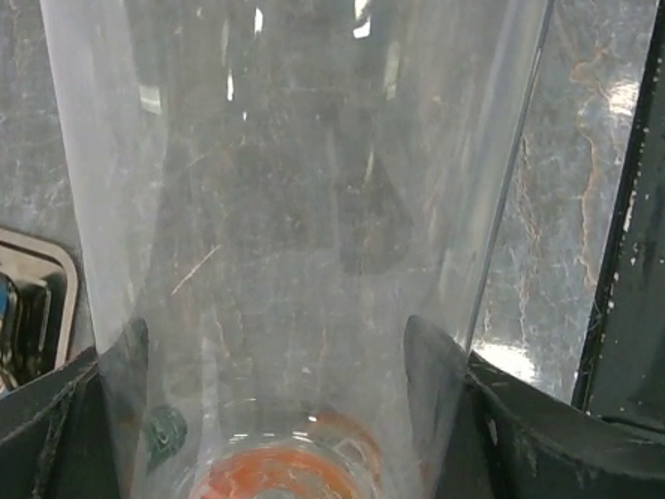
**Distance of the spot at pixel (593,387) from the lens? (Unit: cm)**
40.4 centimetres, roughly.

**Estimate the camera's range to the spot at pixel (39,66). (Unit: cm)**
The depth is 56.5 centimetres.

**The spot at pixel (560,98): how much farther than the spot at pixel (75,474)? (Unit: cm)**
I'd say 32.1 centimetres.

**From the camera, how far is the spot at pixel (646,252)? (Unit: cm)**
Looks like 39.2 centimetres.

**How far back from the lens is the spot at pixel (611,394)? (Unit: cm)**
It's 39.9 centimetres away.

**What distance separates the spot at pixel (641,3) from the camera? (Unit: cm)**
39.2 centimetres from the camera.

